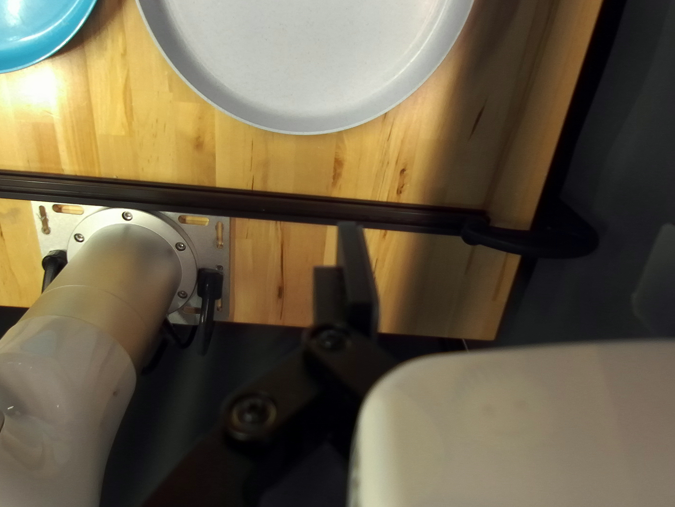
I'd like to know which is nearer the camera: point <288, 49> or point <289, 226>.
A) point <288, 49>
B) point <289, 226>
A) point <288, 49>
What's the camera depth reading for point <603, 178>?
A) 0.469 m
B) 0.867 m
C) 1.603 m
A) 0.469 m
point <631, 152> further than 0.9 m from cam
A) Yes
B) No
B) No
Next, the distance between point <288, 49> and point <522, 177>.
A) 0.127 m
B) 0.068 m
C) 0.235 m
C) 0.235 m
What's the distance from my viewpoint to point <320, 123>?
A) 0.227 m
B) 0.408 m
C) 0.071 m
D) 0.127 m
B) 0.408 m
What is the true 3D distance from point <603, 178> to point <289, 226>?
A) 0.545 m
B) 0.152 m
C) 0.288 m
C) 0.288 m
From where this photo was taken, how far away is point <522, 177>?
A) 2.194 m
B) 1.006 m
C) 0.461 m
C) 0.461 m
What's the spatial distance between point <631, 152> and point <649, 161>?
0.020 m
